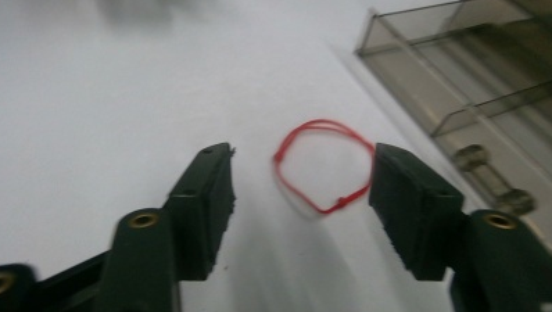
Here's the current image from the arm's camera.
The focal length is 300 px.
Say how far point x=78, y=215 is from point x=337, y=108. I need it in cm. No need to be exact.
approximately 13 cm

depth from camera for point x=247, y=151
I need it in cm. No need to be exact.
approximately 14 cm

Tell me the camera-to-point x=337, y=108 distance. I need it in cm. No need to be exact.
approximately 17 cm

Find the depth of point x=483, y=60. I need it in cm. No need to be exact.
approximately 20 cm

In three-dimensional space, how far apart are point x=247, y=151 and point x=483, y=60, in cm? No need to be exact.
approximately 18 cm

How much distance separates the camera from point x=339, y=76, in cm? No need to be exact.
approximately 18 cm

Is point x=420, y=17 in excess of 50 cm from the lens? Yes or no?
no

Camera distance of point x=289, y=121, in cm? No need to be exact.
approximately 16 cm

